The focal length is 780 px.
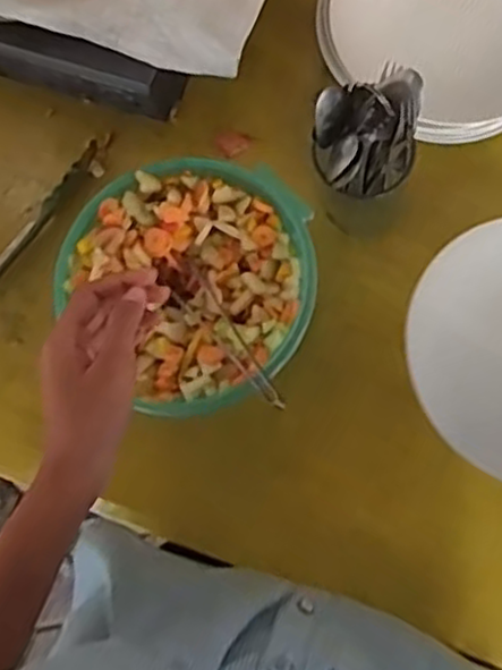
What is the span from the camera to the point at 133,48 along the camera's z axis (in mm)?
587

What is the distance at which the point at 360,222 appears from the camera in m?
0.66

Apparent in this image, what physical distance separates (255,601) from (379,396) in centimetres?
19.0

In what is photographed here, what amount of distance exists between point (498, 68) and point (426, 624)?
0.43 m

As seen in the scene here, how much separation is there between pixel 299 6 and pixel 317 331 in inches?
12.23

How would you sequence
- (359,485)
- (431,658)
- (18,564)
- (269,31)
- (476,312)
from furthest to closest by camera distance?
(269,31) > (359,485) > (476,312) > (431,658) > (18,564)

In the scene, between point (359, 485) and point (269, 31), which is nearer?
point (359, 485)

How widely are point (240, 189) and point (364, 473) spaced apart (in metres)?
0.24

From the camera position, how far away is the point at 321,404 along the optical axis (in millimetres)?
651

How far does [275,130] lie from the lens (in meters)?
0.72

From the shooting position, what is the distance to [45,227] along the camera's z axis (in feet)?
2.25

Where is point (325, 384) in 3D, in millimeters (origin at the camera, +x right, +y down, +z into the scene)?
(63, 37, 653)

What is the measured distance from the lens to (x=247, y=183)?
2.055ft

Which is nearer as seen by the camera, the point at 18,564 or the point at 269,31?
the point at 18,564

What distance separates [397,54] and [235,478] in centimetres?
36.3

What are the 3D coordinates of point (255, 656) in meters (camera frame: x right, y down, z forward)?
(0.006, 0.168, 0.473)

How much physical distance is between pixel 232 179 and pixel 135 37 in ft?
0.44

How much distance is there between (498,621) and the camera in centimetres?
61.1

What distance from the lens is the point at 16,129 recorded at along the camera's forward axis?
714 mm

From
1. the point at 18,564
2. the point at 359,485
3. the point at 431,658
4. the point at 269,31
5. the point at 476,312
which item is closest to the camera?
the point at 18,564

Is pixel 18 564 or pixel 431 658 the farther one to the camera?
pixel 431 658

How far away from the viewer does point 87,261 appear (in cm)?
61.7

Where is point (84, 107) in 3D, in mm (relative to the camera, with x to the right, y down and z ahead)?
(-152, -209, 709)
